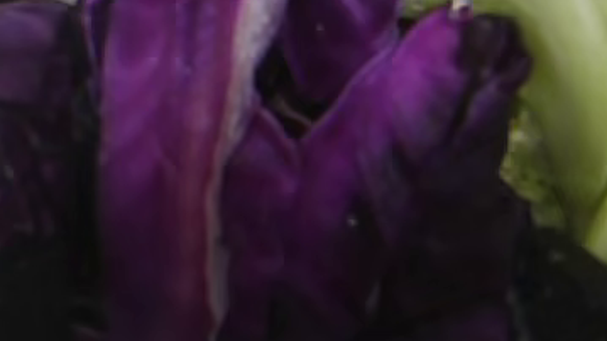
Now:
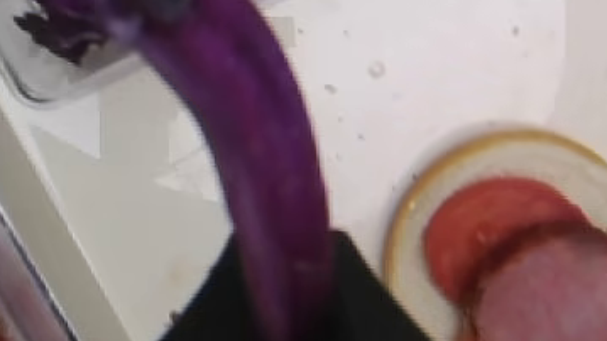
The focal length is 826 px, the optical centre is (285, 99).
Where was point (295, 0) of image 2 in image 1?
out of view
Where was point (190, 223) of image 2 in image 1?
out of view
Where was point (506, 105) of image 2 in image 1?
out of view
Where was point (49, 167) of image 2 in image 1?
out of view
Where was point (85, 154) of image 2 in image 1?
out of view
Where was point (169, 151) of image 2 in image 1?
out of view
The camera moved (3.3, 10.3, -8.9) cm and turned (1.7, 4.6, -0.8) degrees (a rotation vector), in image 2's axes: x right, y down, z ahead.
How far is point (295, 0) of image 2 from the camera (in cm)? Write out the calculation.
In image 1: out of view, so can't triangulate
Depth by eye ≈ 27.3 cm
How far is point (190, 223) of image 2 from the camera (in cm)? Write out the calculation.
In image 1: out of view, so can't triangulate
Depth by eye ≈ 28.2 cm
